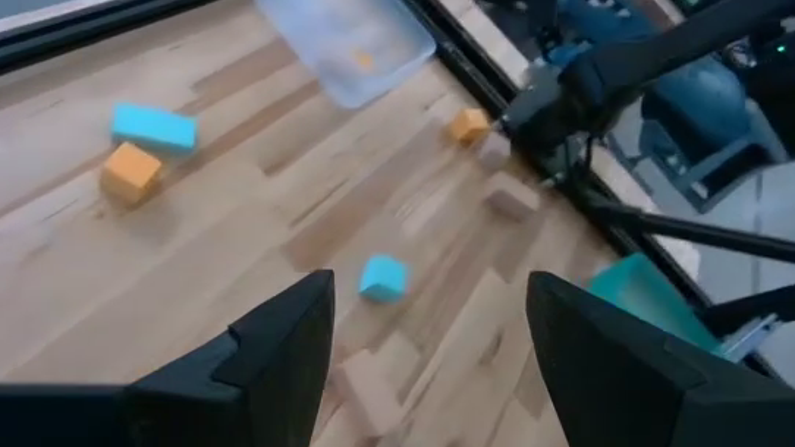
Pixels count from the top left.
is the plain tan block seen at <368, 392> left or right of the teal block seen at <153, 128> in this picture?
right

The orange block seen at <131, 169> stays put; if you carried the plain tan block seen at <368, 392> there, would you move it right or left across the image?
left

To avoid the plain tan block seen at <368, 392>, does the gripper need to move down or up in the image?
up

If we drive the gripper forward 5 inches, do the fingertips go past the point where they'd be even with the plain tan block seen at <368, 392>?
Nope

